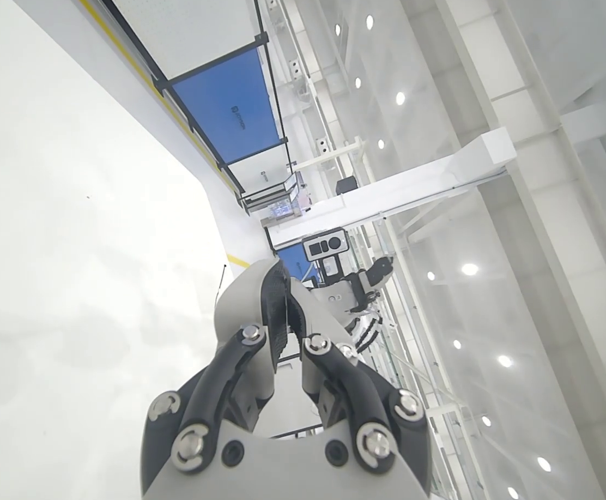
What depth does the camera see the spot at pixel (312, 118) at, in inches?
Its depth is about 181.8 inches.
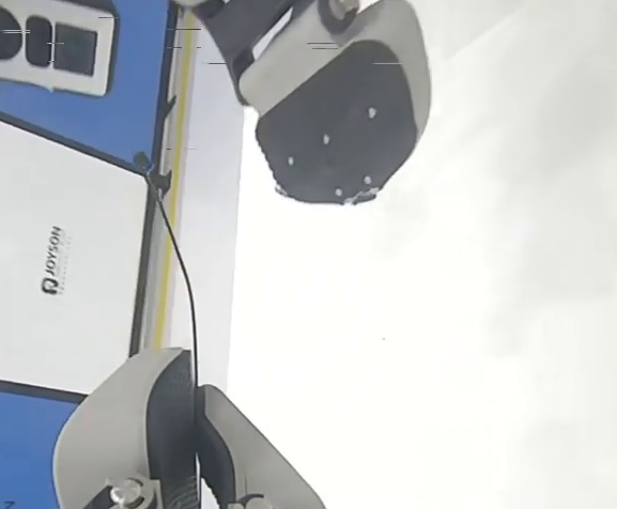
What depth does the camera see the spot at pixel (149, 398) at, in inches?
Its depth is about 3.9 inches.
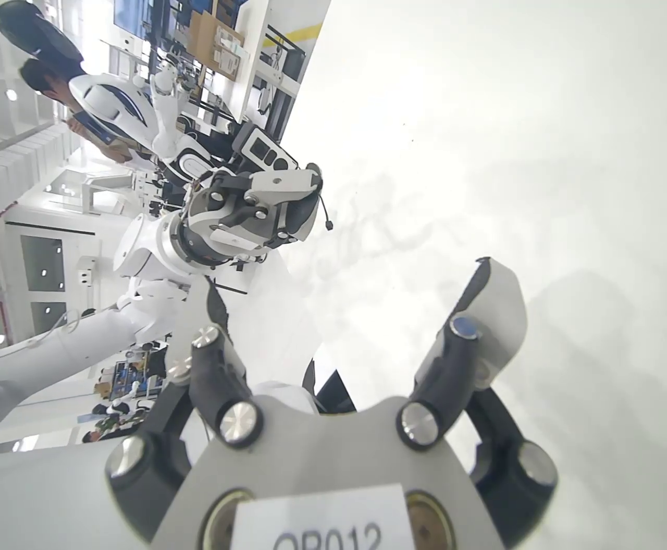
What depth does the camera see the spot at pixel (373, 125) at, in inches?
Its depth is about 11.6 inches.
